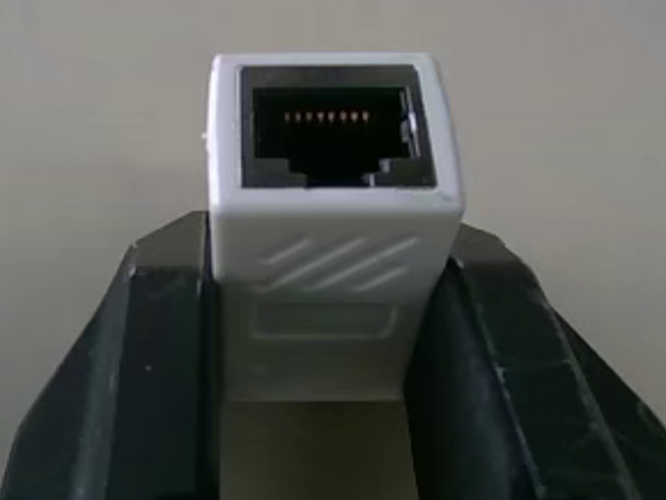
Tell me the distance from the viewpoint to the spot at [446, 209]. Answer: 7.4 cm
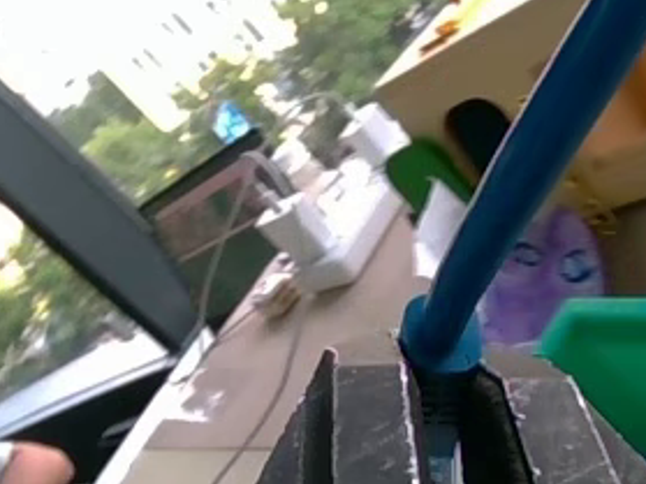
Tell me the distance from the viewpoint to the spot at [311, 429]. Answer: 7.8 cm
